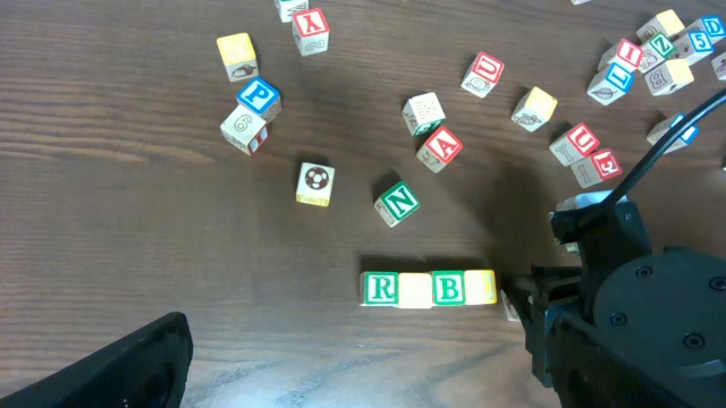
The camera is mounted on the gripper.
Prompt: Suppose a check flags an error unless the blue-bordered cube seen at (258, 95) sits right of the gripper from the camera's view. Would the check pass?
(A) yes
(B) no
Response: B

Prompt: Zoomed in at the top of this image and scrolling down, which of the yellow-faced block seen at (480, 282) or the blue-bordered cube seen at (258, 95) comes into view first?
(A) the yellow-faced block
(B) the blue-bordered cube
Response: B

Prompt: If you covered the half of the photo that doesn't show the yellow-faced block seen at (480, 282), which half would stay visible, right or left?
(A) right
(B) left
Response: A

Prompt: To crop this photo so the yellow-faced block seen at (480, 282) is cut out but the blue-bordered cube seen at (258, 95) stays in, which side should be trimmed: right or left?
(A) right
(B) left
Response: A

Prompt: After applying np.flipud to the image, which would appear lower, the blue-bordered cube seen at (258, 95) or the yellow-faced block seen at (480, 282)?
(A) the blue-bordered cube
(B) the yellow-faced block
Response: A

